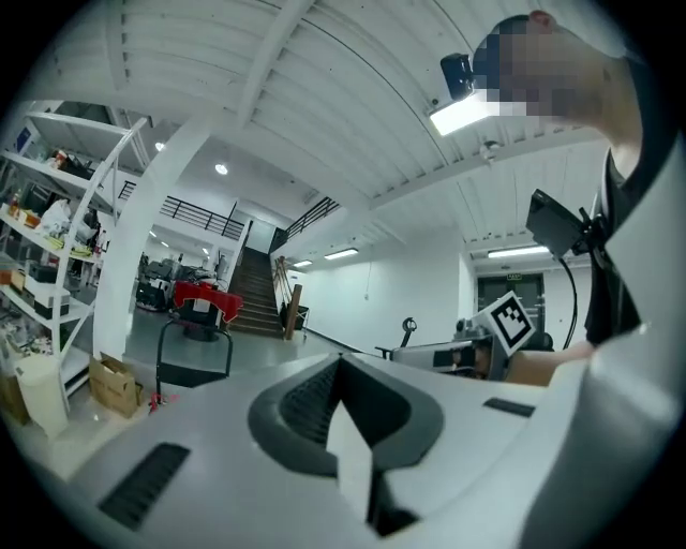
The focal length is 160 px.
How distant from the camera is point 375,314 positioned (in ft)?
10.806

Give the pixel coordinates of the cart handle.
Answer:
[193,345]

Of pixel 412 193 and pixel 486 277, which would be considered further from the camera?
pixel 486 277

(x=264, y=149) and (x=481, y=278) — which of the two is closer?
(x=264, y=149)

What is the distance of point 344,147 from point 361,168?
365mm

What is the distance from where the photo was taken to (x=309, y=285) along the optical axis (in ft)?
19.202

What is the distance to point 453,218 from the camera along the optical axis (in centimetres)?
228.8

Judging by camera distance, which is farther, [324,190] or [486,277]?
[486,277]

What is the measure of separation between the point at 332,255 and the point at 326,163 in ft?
7.954

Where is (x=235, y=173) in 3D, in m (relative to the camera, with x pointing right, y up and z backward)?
(-4.449, 4.298, -5.504)

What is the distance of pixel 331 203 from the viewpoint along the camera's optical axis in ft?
12.614

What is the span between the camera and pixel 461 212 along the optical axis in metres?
2.114

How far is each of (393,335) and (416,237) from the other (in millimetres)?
1951

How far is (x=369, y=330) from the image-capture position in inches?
130.09

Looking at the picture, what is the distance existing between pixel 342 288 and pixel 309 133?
3562 mm

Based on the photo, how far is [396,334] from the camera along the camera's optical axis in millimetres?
2794

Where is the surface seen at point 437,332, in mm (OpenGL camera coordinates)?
(1525, -919, -2223)

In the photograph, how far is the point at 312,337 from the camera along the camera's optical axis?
4.176 meters
